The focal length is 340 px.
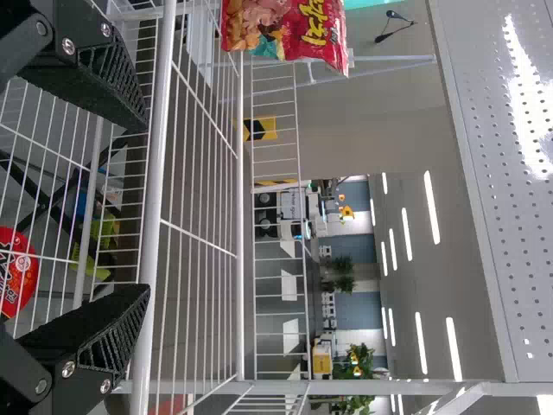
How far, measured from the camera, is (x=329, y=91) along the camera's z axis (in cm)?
173.0

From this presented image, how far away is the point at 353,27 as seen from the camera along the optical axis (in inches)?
71.28

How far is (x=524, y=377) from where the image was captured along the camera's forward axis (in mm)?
419

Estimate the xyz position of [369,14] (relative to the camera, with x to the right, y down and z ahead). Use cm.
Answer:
(47.8, -103.1, 181.6)

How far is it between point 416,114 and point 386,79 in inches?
9.38

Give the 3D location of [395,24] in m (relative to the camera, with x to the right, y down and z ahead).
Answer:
(0.601, -0.949, 1.767)

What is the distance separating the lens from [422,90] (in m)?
1.632

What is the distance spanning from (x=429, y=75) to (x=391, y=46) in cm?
25.5

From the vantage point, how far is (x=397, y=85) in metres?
1.666

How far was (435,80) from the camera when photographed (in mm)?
1632

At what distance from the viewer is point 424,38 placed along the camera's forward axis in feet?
5.613

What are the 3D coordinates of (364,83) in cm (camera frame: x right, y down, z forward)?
(42.0, -61.4, 170.3)

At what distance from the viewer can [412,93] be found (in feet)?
5.371

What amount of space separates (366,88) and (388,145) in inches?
13.77

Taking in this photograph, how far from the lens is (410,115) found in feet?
5.328
